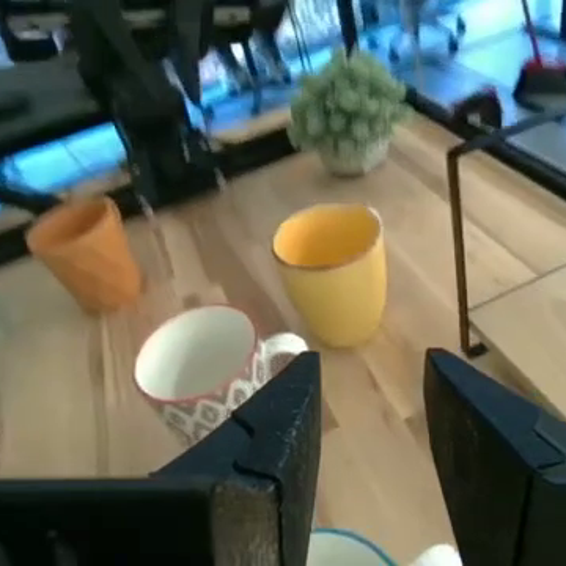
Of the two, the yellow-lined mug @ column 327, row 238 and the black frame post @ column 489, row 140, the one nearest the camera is the black frame post.
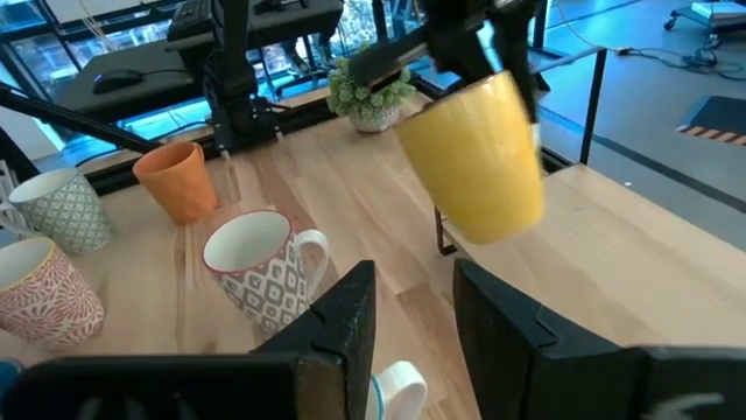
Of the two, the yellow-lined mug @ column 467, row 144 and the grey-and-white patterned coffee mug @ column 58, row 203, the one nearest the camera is the yellow-lined mug.
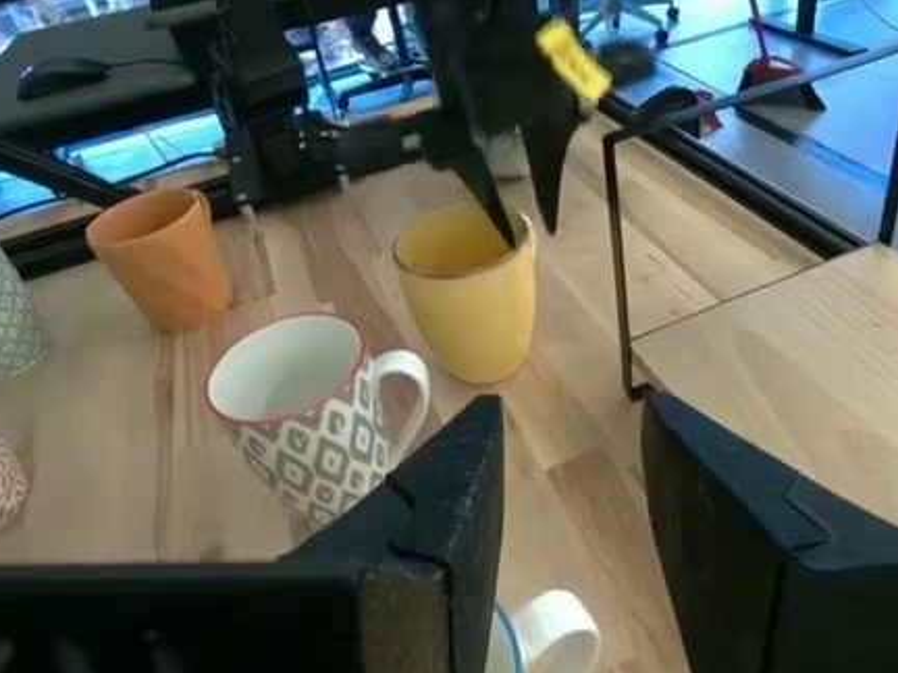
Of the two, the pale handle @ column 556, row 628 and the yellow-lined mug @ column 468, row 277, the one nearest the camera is the pale handle.
